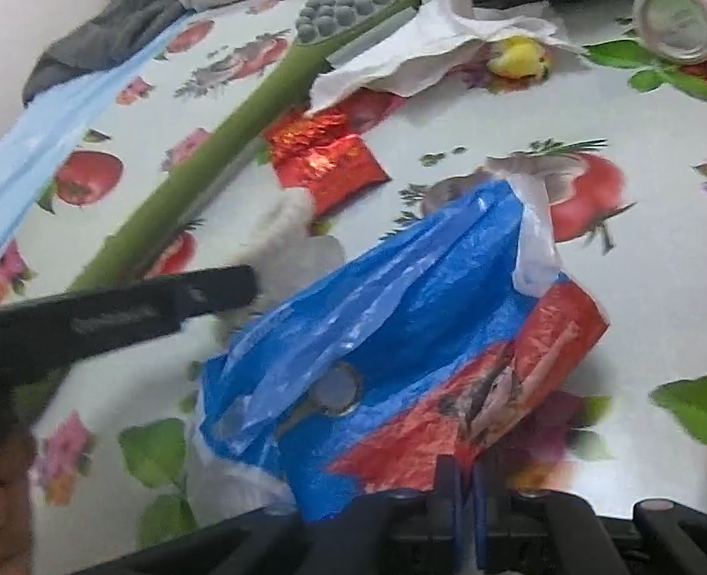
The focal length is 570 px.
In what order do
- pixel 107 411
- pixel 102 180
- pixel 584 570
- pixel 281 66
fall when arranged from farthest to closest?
pixel 102 180
pixel 281 66
pixel 107 411
pixel 584 570

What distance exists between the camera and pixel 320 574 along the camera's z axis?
0.240 ft

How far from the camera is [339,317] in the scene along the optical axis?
164mm

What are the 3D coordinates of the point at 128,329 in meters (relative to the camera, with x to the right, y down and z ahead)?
(-0.073, 0.012, 0.172)

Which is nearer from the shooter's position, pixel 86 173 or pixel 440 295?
pixel 440 295

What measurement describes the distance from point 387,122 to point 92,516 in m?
0.286

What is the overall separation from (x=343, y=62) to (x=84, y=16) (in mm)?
1674

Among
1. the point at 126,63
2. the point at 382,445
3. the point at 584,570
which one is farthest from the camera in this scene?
the point at 126,63

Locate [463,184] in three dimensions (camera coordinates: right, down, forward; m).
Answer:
(0.056, -0.054, 0.290)

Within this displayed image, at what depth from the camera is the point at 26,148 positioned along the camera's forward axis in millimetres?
677

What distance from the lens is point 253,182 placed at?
373 mm

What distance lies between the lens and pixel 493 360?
0.156 m

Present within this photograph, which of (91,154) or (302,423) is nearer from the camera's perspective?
(302,423)

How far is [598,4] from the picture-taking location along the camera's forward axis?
1.195ft

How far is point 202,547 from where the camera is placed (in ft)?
0.272

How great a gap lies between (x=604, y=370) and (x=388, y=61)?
0.245 meters

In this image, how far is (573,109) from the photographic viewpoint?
0.985 feet

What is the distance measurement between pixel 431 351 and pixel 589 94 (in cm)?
22.8

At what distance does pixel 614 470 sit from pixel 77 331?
178 millimetres

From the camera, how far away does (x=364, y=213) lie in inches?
12.04

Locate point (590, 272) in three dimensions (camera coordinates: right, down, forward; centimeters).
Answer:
(9.9, -0.8, 22.4)

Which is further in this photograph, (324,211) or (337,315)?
(324,211)

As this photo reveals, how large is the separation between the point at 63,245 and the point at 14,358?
302mm
